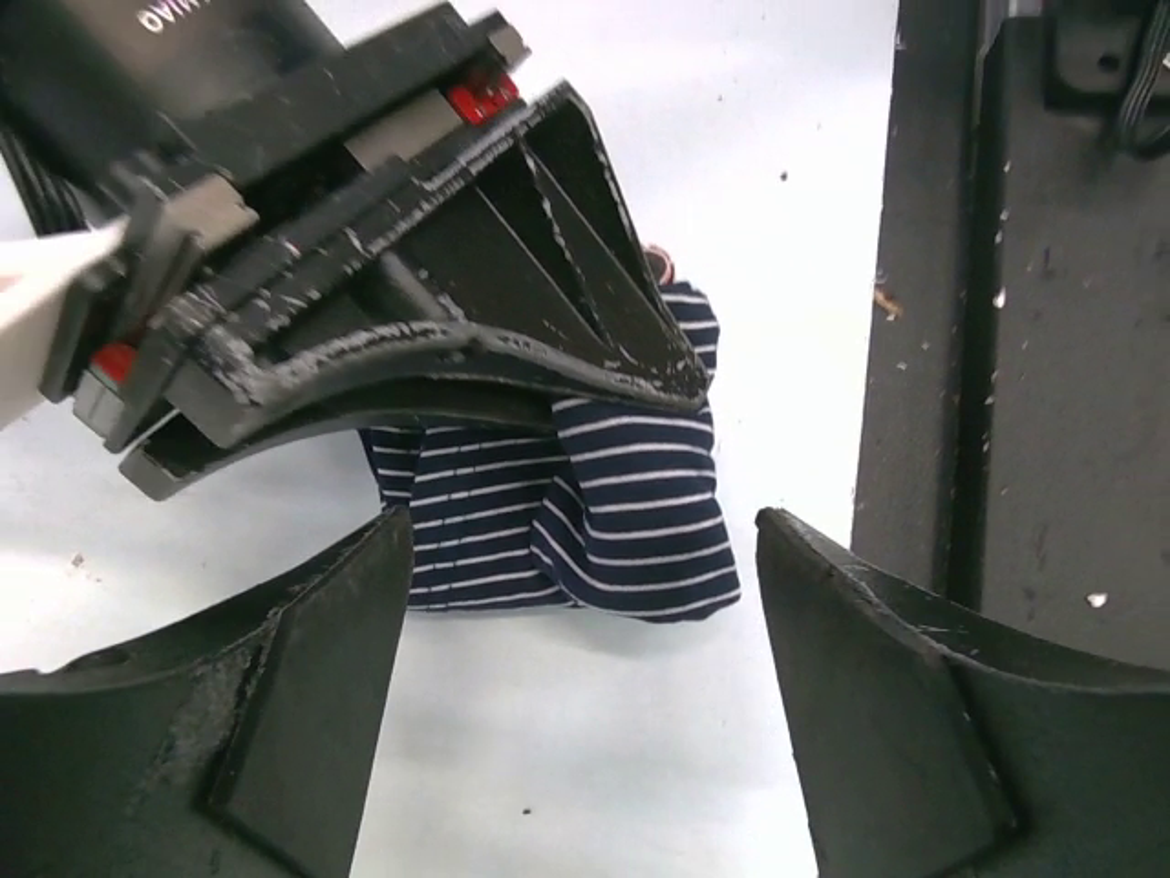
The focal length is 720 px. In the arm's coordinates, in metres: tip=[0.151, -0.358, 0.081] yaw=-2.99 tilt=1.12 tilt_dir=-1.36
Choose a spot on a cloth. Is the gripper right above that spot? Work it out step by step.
Cloth: at (598, 516)
Where the gripper would land: (595, 540)
Offset right in the image ≈ 0.001 m
Offset up in the image ≈ 0.006 m
Image right, in the arm's axes = (cos(yaw), sin(yaw)) = (cos(-2.99), sin(-2.99)) = (-0.989, -0.151)
Image up, in the arm's axes = (-sin(yaw), cos(yaw)) = (0.151, -0.989)
Move = offset right * image right + offset up * image up = 0.001 * (-0.989, -0.151) + 0.006 * (0.151, -0.989) = (0.000, -0.006) m
Goal = tip + move = (0.151, -0.358) + (0.000, -0.006) = (0.151, -0.364) m
Distance to move = sqrt(0.000^2 + (-0.006)^2) = 0.006 m
Lined up (within 0.02 m)? 0.006 < 0.02, so yes
